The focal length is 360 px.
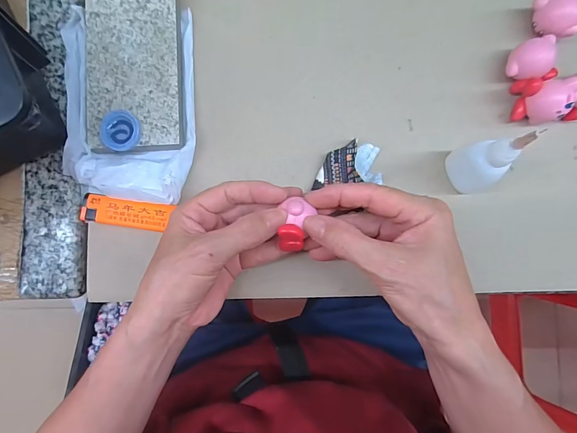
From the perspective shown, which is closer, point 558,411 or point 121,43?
point 121,43

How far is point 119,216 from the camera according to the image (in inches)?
10.76

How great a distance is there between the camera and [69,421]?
23.6 cm

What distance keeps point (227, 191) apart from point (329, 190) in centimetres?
6.9

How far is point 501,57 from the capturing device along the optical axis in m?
0.309

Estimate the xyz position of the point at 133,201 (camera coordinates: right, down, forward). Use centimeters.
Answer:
(-12.5, -1.2, 27.7)

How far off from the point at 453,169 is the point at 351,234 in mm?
119

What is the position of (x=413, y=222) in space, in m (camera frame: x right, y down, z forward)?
(0.075, 0.004, 0.227)

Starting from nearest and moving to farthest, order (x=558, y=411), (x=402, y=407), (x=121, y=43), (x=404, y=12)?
1. (x=121, y=43)
2. (x=404, y=12)
3. (x=402, y=407)
4. (x=558, y=411)

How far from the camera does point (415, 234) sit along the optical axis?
0.738ft

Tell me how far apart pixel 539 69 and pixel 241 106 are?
0.224m

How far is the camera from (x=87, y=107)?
273 mm

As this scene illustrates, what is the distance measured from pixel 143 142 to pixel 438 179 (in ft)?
0.779

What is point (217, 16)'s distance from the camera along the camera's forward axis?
0.303m

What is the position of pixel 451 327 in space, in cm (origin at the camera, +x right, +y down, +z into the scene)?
(9.2, 6.3, 21.4)

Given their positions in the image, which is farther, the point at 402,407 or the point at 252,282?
the point at 402,407

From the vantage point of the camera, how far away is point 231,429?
0.890 ft

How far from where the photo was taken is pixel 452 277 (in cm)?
21.5

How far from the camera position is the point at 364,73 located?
12.05 inches

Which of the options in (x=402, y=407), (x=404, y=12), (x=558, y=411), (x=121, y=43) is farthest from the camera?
(x=558, y=411)

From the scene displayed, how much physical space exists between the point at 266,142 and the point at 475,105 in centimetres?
17.0

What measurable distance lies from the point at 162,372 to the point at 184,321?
4.7 cm
